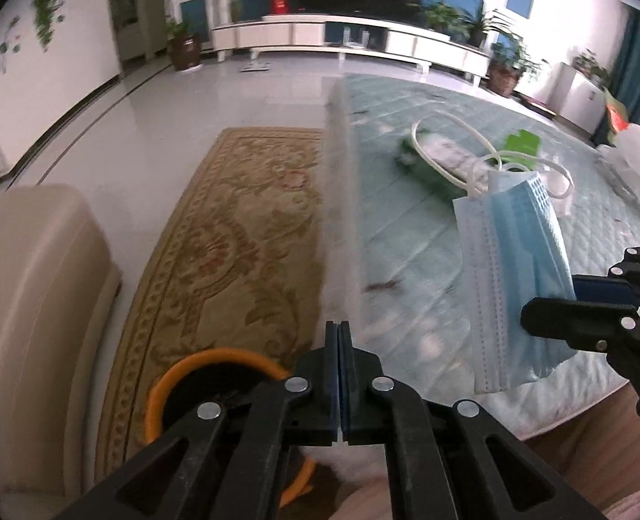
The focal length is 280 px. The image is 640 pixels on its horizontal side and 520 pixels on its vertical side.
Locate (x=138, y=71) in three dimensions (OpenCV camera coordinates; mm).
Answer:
(-2410, -2475, 2389)

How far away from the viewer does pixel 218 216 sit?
864 mm

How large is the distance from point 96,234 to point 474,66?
3.069 meters

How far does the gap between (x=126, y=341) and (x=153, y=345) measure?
0.324 feet

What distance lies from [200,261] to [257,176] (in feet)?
1.340

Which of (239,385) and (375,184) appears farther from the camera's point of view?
(239,385)

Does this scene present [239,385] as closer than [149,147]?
Yes

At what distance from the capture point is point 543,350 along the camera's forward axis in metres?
0.084

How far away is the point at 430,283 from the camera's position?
20.8cm

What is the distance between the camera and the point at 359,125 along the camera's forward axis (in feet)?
1.149

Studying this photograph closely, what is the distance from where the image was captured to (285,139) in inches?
45.28

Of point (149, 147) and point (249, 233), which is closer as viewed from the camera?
point (249, 233)

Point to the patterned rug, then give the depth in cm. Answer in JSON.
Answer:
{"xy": [220, 235], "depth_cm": 81.7}

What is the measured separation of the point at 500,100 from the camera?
198.9 centimetres

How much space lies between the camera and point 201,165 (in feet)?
3.405

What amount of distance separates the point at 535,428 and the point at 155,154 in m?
1.553

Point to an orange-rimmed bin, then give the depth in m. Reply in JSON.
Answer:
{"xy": [183, 369], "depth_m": 0.348}

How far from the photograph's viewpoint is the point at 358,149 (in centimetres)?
31.2

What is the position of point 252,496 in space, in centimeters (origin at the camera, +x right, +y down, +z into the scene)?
(-1.4, 4.7, 3.8)
